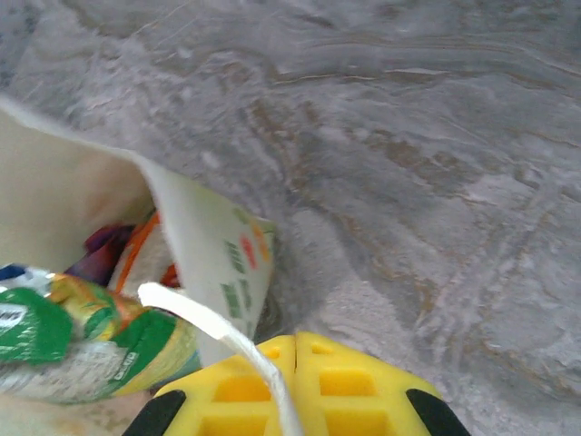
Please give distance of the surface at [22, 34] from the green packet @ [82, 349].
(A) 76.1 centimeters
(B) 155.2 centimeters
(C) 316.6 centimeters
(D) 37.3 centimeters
A
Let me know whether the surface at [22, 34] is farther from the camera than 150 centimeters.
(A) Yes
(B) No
B
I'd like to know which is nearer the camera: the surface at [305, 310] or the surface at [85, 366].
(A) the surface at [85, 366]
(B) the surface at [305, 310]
A
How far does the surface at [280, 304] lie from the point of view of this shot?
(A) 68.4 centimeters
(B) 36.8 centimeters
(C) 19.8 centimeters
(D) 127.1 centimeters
B
